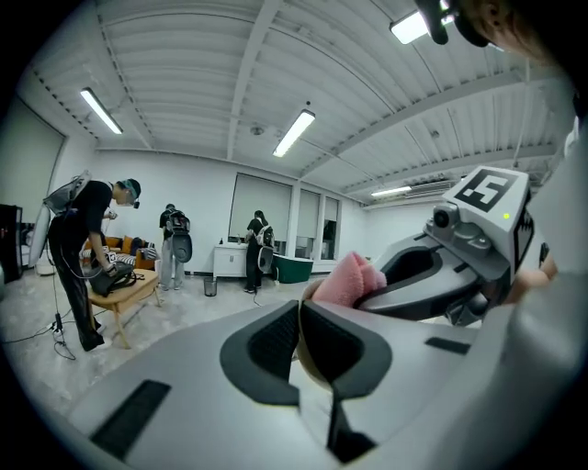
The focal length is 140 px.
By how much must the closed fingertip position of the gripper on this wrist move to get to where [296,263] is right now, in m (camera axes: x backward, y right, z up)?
(-3.105, -0.011, -0.654)

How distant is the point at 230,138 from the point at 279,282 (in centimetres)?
311.6

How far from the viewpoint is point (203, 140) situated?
2.259m

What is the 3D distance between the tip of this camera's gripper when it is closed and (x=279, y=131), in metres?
2.399

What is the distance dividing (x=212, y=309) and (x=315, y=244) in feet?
11.074

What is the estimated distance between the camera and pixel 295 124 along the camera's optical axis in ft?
5.126

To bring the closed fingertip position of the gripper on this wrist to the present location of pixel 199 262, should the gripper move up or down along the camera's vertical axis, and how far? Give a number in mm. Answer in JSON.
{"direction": "down", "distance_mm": 597}

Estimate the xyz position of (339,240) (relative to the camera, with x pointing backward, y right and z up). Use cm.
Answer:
(-460.0, 146.6, -24.0)

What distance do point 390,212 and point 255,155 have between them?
4.688 metres

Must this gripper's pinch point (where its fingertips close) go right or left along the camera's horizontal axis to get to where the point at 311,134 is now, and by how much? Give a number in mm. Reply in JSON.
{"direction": "right", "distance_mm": 265}

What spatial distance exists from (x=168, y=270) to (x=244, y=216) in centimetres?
205.8

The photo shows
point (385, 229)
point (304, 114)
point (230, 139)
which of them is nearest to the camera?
point (304, 114)

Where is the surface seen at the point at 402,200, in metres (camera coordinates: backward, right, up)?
(-3.717, 3.382, 1.064)

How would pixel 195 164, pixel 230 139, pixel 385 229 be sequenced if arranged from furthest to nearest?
pixel 385 229 > pixel 195 164 > pixel 230 139

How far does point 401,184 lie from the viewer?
3293 millimetres

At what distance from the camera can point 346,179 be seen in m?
3.766

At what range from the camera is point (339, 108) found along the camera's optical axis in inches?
58.59

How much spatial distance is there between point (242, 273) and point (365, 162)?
11.886 ft

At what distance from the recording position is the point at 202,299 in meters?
1.746

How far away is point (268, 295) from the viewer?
235.6cm

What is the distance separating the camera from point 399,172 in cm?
278.5

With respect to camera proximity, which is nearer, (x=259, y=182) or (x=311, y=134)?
(x=311, y=134)

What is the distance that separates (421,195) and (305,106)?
3.914 metres

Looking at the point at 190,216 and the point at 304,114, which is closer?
the point at 304,114

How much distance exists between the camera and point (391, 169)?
276.8 cm

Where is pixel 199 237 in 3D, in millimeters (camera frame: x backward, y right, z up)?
(-2726, -2151, -75)

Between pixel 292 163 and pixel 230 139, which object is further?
pixel 292 163
